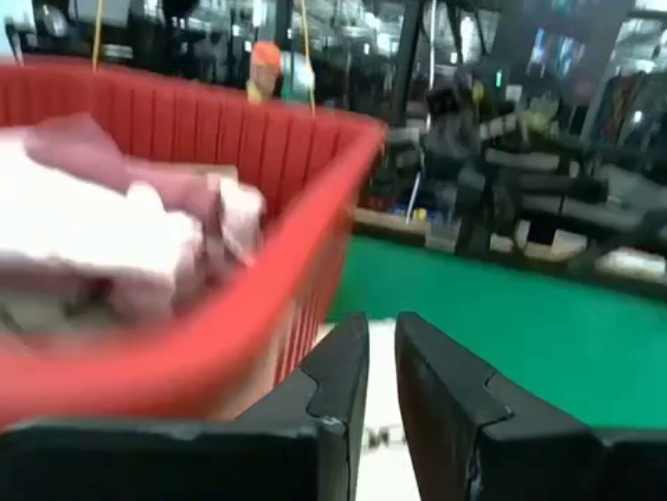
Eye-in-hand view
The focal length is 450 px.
Q: the depth at the spot at pixel x=57, y=263? Answer in a sentence.
A: I'd estimate 24.0 cm.
Q: The spot at pixel x=56, y=375 is how far from the camera? Tell me briefly.
A: 7.4 cm from the camera.
Q: Going by depth from the camera, is the spot at pixel x=24, y=404 the nearer one relative to the spot at pixel x=598, y=397? (yes/no)
A: Yes
Q: I'm trying to tell which is farther from the camera, the spot at pixel x=430, y=57 or the spot at pixel x=441, y=107. Answer in a sentence.
A: The spot at pixel x=430, y=57 is more distant.
Q: How far does the spot at pixel x=612, y=263 lie from the point of view of this shot? Tell me briefly.
A: Roughly 76.2 cm from the viewpoint.
Q: Now find how far the spot at pixel x=56, y=375 is from the spot at pixel x=598, y=397. Tell me briefly.
A: Somewhere around 49.7 cm.
